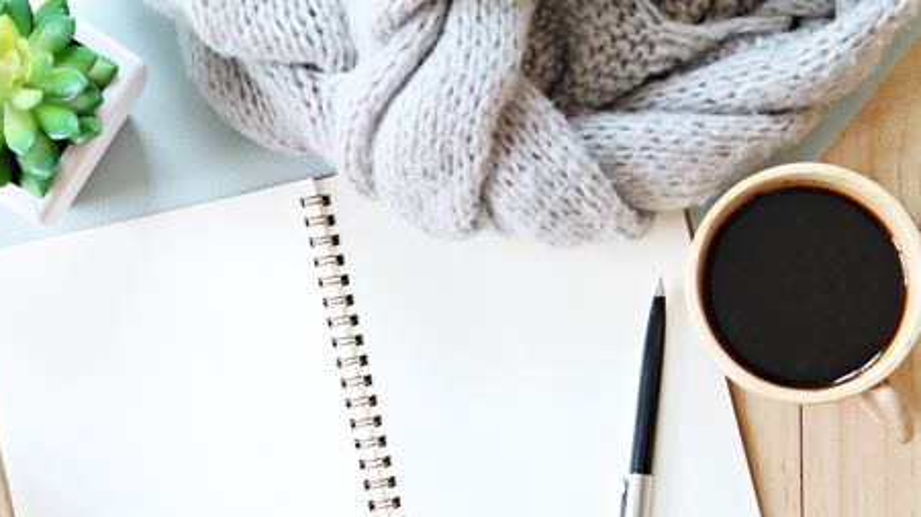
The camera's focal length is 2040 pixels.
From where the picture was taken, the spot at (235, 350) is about 80.2 centimetres away.
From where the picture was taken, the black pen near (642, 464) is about 79.5 centimetres away.
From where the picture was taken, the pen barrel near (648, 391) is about 79.4 centimetres away.
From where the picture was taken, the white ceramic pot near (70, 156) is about 76.3 centimetres away.
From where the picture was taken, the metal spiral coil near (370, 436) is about 80.1 centimetres away.
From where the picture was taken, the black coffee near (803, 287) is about 75.4 centimetres away.
